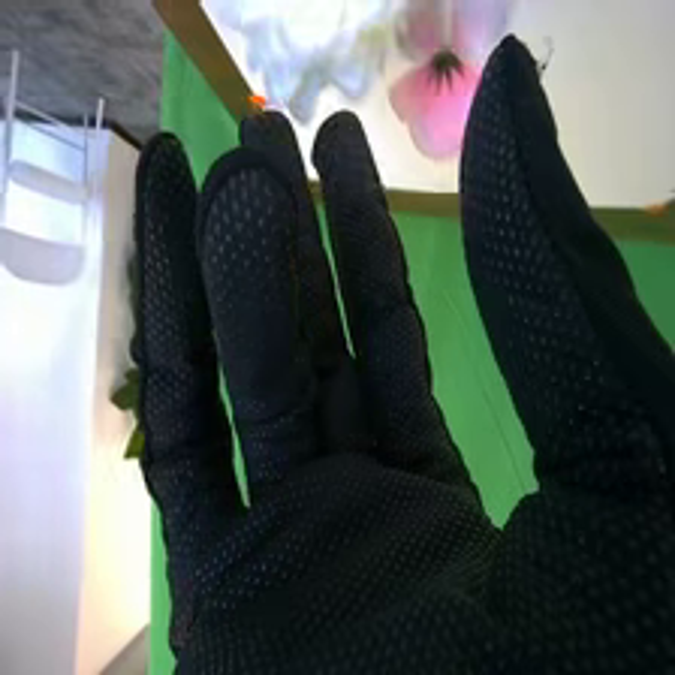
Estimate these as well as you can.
Q: Next: depth of the surface at (432,305) minus depth of the surface at (176,462). In cm, please.
A: 58.5
Q: Depth of the surface at (164,393) from the viewer? In cm, please.
A: 9.9
Q: Say the depth of the surface at (164,414). In cm, please.
A: 9.9
Q: What's the z-distance of the surface at (414,242) from the camera? In cm, please.
A: 69.5
Q: Compared with the surface at (426,305), is the surface at (191,471) closer to the camera? (yes/no)
A: yes
Q: Please determine how far apart the surface at (176,462) and the surface at (426,305) are. In cm, please.
A: 63.1
